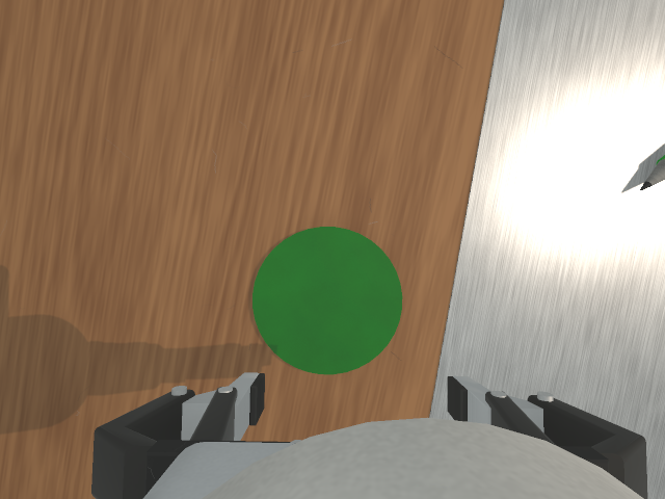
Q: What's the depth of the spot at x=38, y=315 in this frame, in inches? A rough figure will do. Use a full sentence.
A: The spot at x=38, y=315 lies at roughly 9 inches from the camera.
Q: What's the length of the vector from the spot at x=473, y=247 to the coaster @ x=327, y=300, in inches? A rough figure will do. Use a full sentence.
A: The straight-line distance between the spot at x=473, y=247 and the coaster @ x=327, y=300 is 4 inches.
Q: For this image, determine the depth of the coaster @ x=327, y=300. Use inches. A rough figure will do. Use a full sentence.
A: The picture puts the coaster @ x=327, y=300 at a depth of 9 inches.
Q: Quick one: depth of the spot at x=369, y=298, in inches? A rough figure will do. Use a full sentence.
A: The spot at x=369, y=298 sits 9 inches from the camera.
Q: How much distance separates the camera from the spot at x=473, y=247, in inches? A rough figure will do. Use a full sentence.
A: The distance from the camera to the spot at x=473, y=247 is 9 inches.
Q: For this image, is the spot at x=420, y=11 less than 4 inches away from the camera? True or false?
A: false
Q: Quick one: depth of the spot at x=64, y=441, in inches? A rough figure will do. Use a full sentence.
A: The distance between the lens and the spot at x=64, y=441 is 9 inches.
